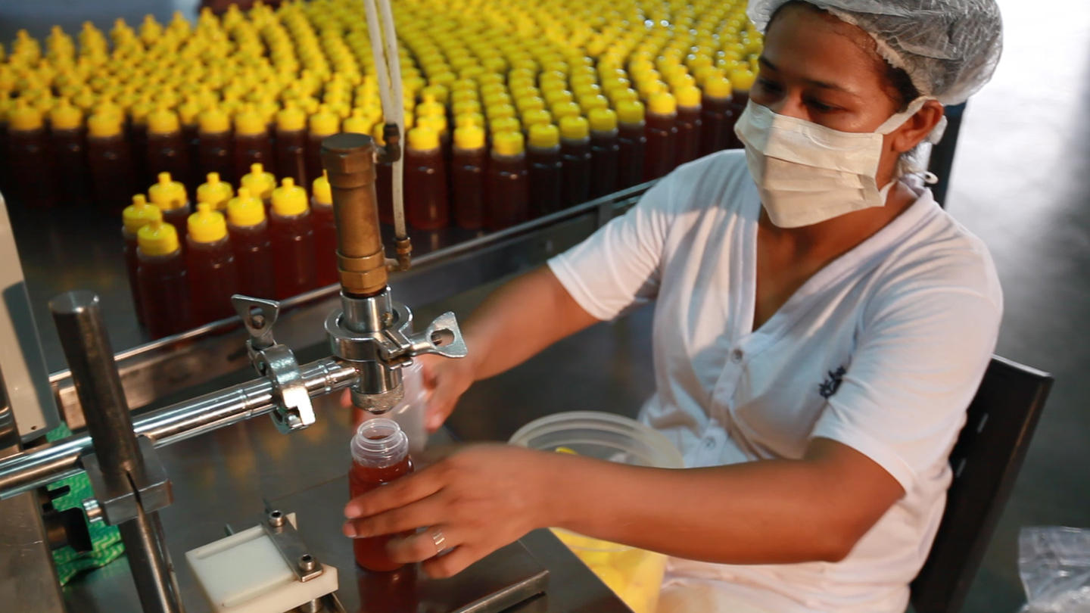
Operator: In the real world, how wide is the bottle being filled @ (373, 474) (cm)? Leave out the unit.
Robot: 5.0
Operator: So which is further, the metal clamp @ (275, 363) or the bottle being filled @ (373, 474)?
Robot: bottle being filled
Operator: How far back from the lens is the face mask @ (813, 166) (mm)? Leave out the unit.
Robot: 1247
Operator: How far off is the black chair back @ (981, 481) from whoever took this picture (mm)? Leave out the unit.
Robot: 1221
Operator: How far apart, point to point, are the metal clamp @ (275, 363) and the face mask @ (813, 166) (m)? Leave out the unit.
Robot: 0.675
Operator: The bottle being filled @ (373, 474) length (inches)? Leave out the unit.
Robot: 4.8
